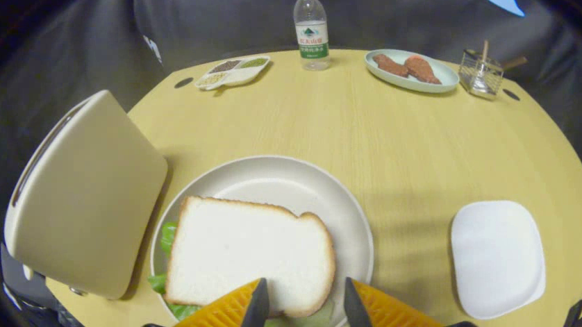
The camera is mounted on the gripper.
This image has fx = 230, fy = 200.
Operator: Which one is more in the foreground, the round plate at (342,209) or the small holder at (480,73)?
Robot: the round plate
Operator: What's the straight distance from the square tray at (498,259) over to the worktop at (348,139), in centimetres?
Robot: 24.8cm
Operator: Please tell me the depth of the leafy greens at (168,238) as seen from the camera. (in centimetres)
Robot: 19.3cm
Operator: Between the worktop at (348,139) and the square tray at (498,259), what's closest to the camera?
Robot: the square tray
